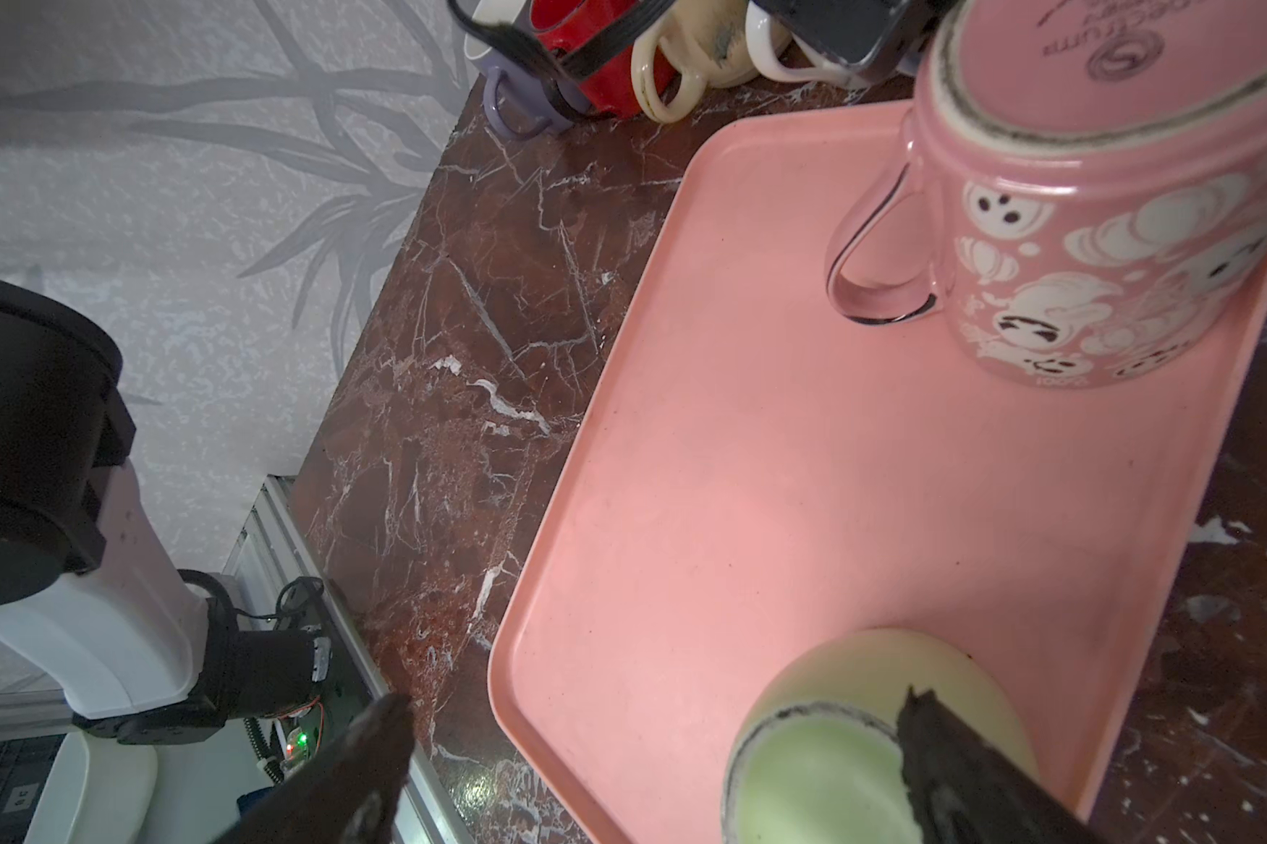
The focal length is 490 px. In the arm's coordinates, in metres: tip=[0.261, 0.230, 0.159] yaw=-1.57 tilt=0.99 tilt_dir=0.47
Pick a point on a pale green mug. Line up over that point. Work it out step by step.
Pale green mug: at (823, 782)
Where the gripper would land: (748, 694)
Error right in the image ≈ 0.019 m
Error up in the image ≈ -0.016 m
Image right, in the arm's axes = (cos(yaw), sin(yaw)) = (cos(-1.57), sin(-1.57)) = (0.001, -1.000)
Image up, in the arm's axes = (-sin(yaw), cos(yaw)) = (1.000, 0.001)
Move = error right * image right + error up * image up = 0.019 * (0.001, -1.000) + (-0.016) * (1.000, 0.001) = (-0.016, -0.019) m
New position = tip + move = (0.261, 0.230) + (-0.016, -0.019) = (0.245, 0.211) m
Length of the move = sqrt((-0.016)^2 + (-0.019)^2) = 0.025 m
Lined up before moving (within 0.02 m)? 0.025 >= 0.02, so no
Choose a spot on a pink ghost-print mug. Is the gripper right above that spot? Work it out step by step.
Pink ghost-print mug: at (1101, 225)
Where the gripper would land: (748, 694)
Error right in the image ≈ 0.096 m
Error up in the image ≈ 0.094 m
Image right, in the arm's axes = (cos(yaw), sin(yaw)) = (cos(-1.57), sin(-1.57)) = (0.001, -1.000)
Image up, in the arm's axes = (-sin(yaw), cos(yaw)) = (1.000, 0.001)
Move = error right * image right + error up * image up = 0.096 * (0.001, -1.000) + 0.094 * (1.000, 0.001) = (0.094, -0.096) m
New position = tip + move = (0.261, 0.230) + (0.094, -0.096) = (0.355, 0.134) m
Length of the move = sqrt(0.094^2 + (-0.096)^2) = 0.134 m
Lined up (within 0.02 m)? 0.134 >= 0.02, so no
